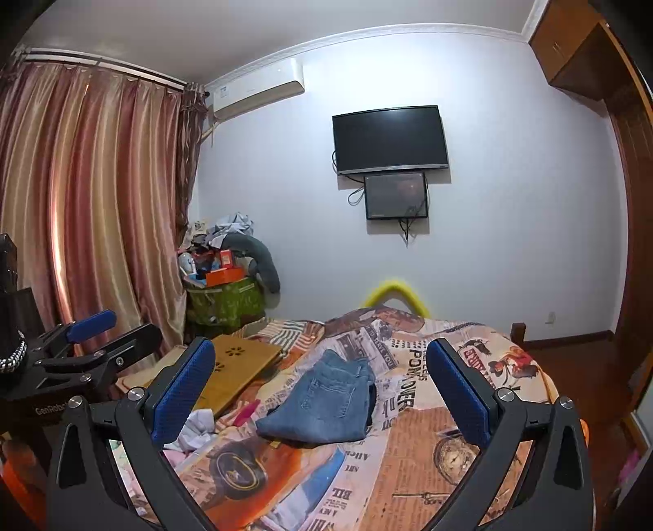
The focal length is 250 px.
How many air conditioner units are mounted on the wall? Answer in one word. One
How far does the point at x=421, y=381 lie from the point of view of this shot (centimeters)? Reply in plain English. From where the picture was taken, the point at x=421, y=381 is about 54.4 cm away.
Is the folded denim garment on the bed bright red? No, the denim garment is blue.
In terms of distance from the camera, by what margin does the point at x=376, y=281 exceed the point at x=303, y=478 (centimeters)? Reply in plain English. With the point at x=303, y=478 set to zero depth, the point at x=376, y=281 sits at 138.1 cm.
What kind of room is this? It looks like a bedroom with a bed in the middle.
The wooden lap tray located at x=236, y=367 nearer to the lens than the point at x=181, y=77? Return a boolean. true
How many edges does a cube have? Twelve edges
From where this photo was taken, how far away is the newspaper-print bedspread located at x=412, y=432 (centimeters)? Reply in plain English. Seen from the camera, the newspaper-print bedspread located at x=412, y=432 lies at a depth of 38.0 cm.
